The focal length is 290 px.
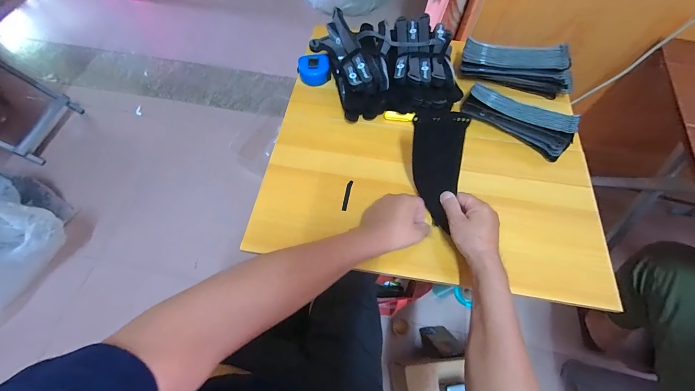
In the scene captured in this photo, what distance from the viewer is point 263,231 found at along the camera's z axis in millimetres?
481

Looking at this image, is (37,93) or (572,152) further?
(37,93)

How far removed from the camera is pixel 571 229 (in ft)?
1.593

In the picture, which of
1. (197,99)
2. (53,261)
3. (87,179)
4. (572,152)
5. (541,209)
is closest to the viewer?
(541,209)

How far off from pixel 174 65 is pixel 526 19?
4.649 ft

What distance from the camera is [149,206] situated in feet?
3.502

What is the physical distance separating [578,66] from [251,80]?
47.04 inches

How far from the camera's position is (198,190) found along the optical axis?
1049 millimetres

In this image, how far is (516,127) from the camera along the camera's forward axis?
57.0 centimetres

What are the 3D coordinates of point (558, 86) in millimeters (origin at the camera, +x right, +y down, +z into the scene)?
(438, -226, 606)

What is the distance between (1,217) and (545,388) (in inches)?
59.15

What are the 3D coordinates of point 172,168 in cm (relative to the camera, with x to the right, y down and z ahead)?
(-66.2, -10.2, 110.9)

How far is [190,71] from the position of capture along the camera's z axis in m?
1.337

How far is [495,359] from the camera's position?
1.096 ft

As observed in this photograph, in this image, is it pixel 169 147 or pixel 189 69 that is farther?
pixel 189 69

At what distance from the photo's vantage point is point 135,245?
103.2 cm

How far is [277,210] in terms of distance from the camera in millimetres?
495

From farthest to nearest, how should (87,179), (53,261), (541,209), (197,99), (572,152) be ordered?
(197,99) > (87,179) > (53,261) > (572,152) > (541,209)

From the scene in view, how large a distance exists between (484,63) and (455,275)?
17.36 inches

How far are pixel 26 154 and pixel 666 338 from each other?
189.9cm

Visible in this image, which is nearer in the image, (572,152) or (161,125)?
(572,152)

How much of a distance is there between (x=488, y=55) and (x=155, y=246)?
1.157 metres

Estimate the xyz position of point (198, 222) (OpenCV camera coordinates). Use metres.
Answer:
(-0.535, 0.097, 1.051)
